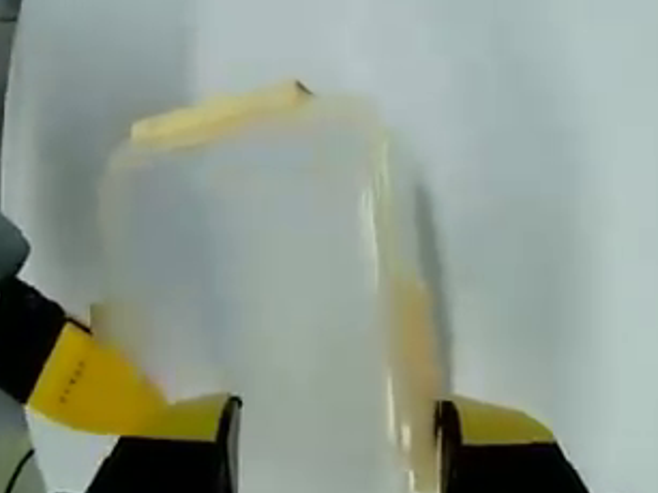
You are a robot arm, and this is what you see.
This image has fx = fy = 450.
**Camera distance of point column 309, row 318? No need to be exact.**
Point column 309, row 318 sits about 17 cm away.

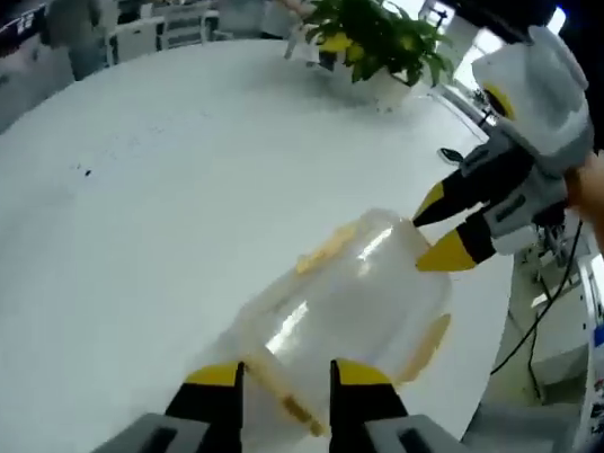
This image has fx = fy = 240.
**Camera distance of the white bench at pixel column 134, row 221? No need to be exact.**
The white bench at pixel column 134, row 221 sits about 21 cm away.

